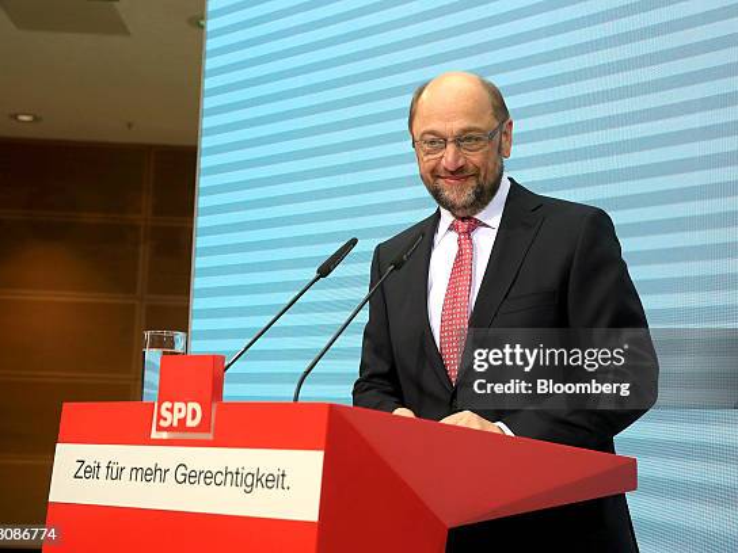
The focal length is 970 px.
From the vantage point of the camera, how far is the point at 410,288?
1.82 metres

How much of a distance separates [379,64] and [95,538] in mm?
2038

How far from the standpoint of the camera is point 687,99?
2.27 meters

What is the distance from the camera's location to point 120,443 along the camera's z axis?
3.79 ft

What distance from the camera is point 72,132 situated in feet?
22.5

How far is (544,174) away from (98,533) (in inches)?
63.8

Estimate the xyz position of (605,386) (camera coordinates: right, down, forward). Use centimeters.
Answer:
(40, 19, 162)

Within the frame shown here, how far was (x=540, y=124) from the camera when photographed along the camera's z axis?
2.49 metres

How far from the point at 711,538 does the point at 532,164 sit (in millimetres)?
993

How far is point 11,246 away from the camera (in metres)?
6.95

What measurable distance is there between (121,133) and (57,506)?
5.91 metres

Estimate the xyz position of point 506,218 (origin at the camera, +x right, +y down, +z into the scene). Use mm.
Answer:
(257, -107, 1798)

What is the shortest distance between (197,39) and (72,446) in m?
4.33

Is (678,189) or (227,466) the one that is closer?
(227,466)

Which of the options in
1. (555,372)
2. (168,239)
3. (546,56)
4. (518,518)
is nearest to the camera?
(518,518)

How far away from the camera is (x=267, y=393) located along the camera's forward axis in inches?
116

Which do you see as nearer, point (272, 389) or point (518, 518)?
point (518, 518)

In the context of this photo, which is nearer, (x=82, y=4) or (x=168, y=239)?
(x=82, y=4)

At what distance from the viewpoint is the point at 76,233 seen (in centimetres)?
695

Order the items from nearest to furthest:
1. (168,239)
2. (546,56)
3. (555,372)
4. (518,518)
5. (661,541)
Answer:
(518,518)
(555,372)
(661,541)
(546,56)
(168,239)

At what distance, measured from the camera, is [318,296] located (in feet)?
9.45

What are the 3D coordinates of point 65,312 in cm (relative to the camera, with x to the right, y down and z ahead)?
(-215, 25, 687)

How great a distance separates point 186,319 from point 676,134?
198 inches
